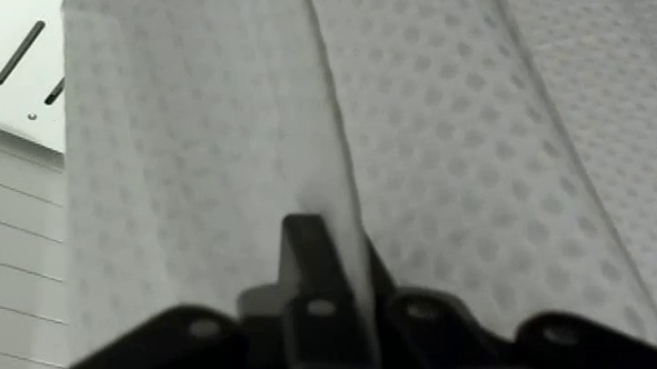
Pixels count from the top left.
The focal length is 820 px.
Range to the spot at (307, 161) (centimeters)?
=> It's about 18.5 cm away.
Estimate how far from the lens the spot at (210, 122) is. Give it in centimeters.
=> The spot at (210, 122) sits about 19.6 cm away.
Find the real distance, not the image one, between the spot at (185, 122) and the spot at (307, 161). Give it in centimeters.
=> 3.3 cm
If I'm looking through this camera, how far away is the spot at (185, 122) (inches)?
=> Roughly 7.7 in from the viewpoint.
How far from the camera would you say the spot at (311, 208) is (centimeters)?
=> Somewhere near 17.8 cm.
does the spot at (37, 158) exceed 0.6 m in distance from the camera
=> Yes.
